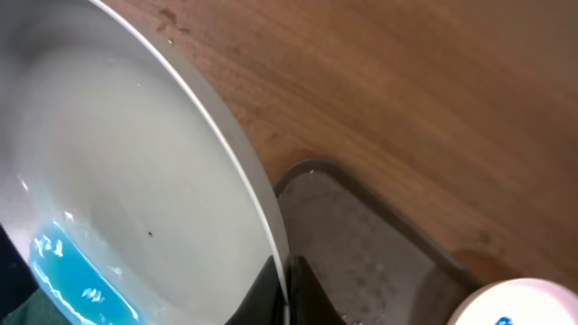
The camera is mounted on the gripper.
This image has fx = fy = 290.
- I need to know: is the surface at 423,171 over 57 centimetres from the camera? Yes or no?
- no
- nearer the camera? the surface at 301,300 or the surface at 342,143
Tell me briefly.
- Closer: the surface at 301,300
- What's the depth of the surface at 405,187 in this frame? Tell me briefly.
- 32.3 centimetres or so.
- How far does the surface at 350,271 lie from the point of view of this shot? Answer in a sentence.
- The depth is 28.9 centimetres.
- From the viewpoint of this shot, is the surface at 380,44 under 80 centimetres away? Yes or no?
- yes
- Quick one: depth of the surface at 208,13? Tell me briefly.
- Somewhere near 31.5 centimetres.
